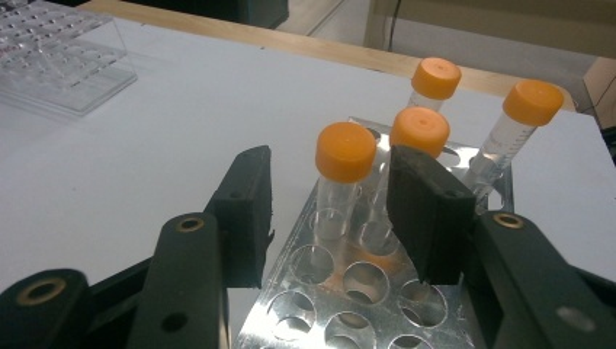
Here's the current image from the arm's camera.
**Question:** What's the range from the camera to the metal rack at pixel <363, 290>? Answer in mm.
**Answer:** Close to 129 mm.

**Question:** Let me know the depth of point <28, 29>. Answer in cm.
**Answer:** It's roughly 29.5 cm from the lens.

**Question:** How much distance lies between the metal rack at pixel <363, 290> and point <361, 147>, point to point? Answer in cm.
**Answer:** 6.1 cm or so.

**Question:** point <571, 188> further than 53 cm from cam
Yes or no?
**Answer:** no

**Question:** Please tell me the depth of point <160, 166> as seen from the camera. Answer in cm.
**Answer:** Looks like 27.5 cm.

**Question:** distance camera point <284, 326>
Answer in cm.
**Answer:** Depth: 12.1 cm.

